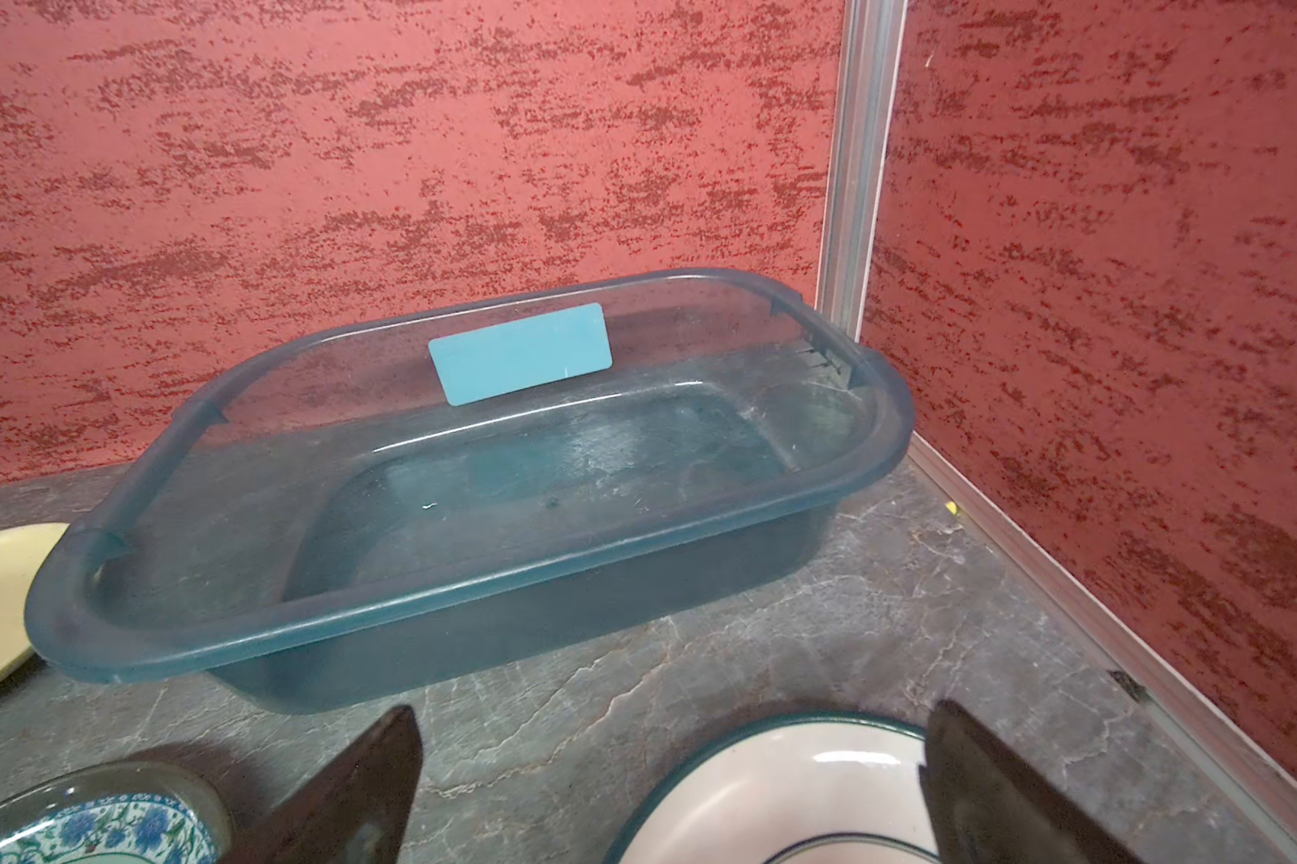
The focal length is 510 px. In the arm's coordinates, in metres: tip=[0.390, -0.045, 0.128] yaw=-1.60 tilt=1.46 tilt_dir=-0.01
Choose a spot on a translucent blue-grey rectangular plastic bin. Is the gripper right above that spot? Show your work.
Translucent blue-grey rectangular plastic bin: at (349, 541)
Spot straight below the gripper: below the image
Error right in the image ≈ -0.198 m
Error up in the image ≈ 0.178 m
Image right, in the arm's axes = (cos(yaw), sin(yaw)) = (cos(-1.60), sin(-1.60)) = (-0.029, -1.000)
Image up, in the arm's axes = (-sin(yaw), cos(yaw)) = (1.000, -0.029)
Move = error right · image right + error up · image up = -0.198 · (-0.029, -1.000) + 0.178 · (1.000, -0.029) = (0.184, 0.193) m
Target = tip + move = (0.390, -0.045) + (0.184, 0.193) = (0.574, 0.148) m
Length of the move = √(0.184² + 0.193²) = 0.267 m
Lined up (within 0.02 m)? 0.267 ≥ 0.02, so no
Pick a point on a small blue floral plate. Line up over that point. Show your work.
Small blue floral plate: at (95, 843)
Spot straight below the gripper: below the image
Error right in the image ≈ -0.221 m
Error up in the image ≈ 0.033 m
Image right, in the arm's axes = (cos(yaw), sin(yaw)) = (cos(-1.60), sin(-1.60)) = (-0.029, -1.000)
Image up, in the arm's axes = (-sin(yaw), cos(yaw)) = (1.000, -0.029)
Move = error right · image right + error up · image up = -0.221 · (-0.029, -1.000) + 0.033 · (1.000, -0.029) = (0.039, 0.220) m
Target = tip + move = (0.390, -0.045) + (0.039, 0.220) = (0.429, 0.175) m
Length of the move = √(0.039² + 0.220²) = 0.223 m
Lined up before moving (within 0.02 m)? 0.223 ≥ 0.02, so no
